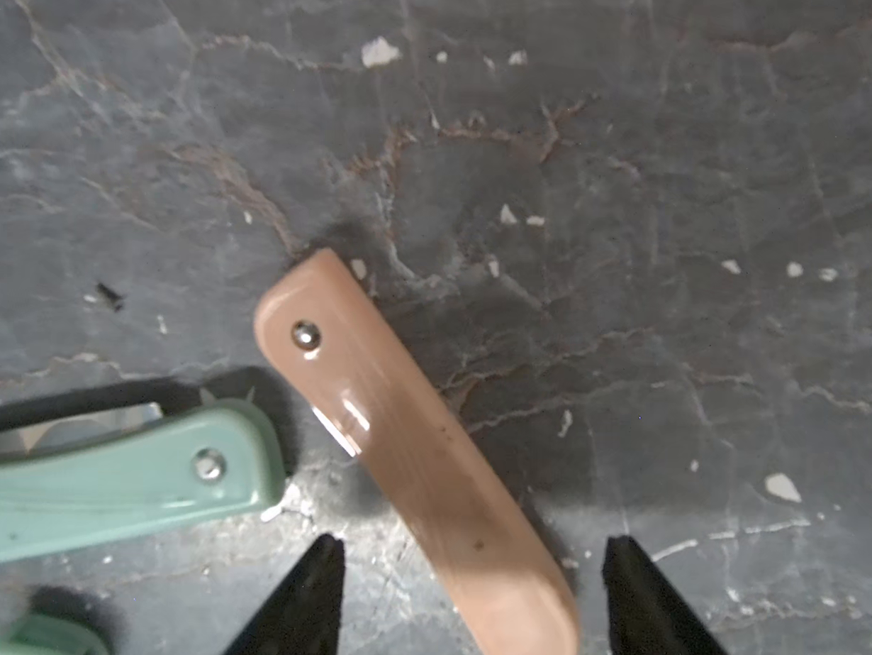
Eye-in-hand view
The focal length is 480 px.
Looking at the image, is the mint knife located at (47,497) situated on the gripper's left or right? left
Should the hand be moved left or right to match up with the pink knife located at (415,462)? left
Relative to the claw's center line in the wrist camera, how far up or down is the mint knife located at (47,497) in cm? 1.1 cm up
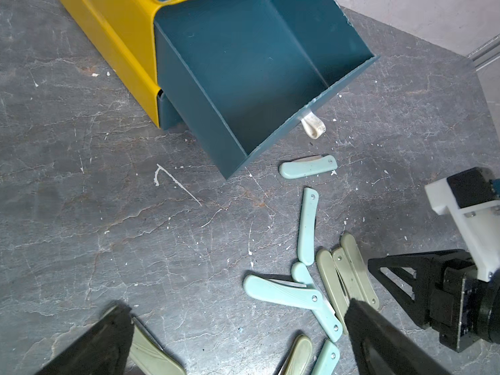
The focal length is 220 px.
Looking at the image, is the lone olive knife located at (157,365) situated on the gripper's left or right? left
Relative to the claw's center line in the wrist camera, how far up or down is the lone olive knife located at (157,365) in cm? 14.3 cm down
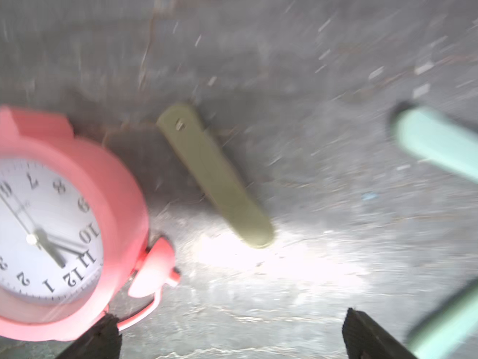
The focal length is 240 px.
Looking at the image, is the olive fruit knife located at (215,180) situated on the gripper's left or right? left
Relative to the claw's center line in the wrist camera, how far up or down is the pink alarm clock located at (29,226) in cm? 1.0 cm up
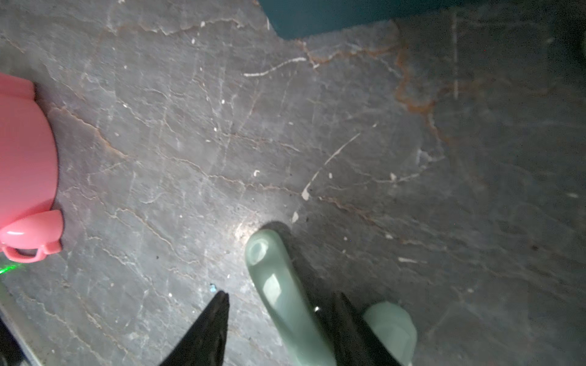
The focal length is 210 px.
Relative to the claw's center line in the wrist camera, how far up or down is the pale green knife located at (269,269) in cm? 0.7 cm up
